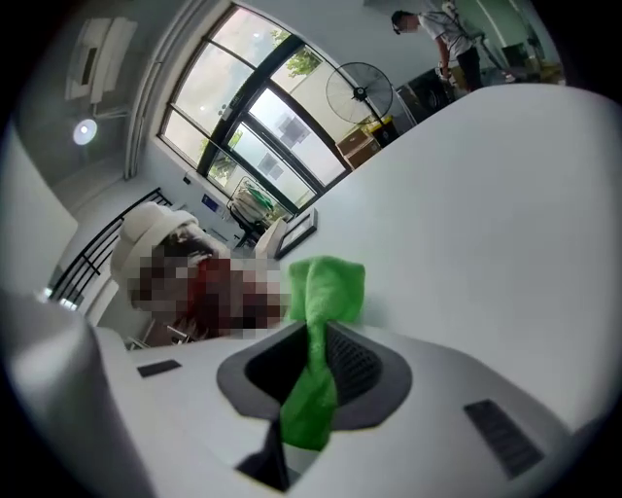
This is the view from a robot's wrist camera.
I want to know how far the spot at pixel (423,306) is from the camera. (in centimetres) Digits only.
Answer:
10.6
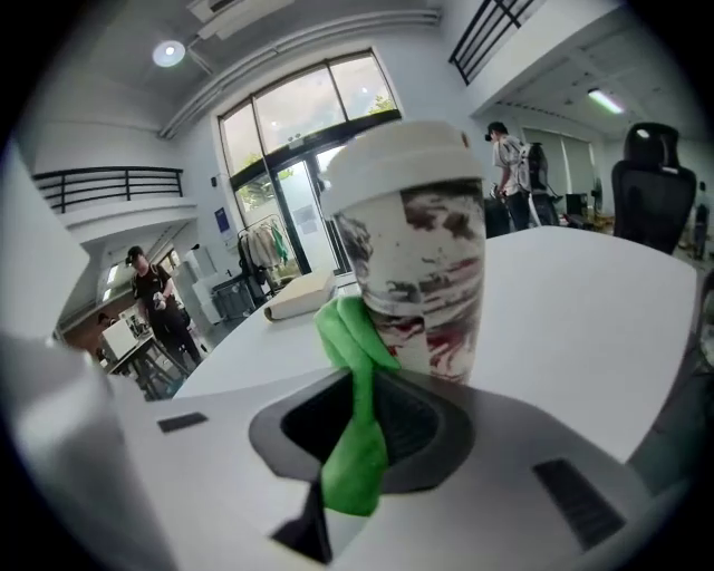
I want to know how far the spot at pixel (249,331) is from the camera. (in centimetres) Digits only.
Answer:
37.2
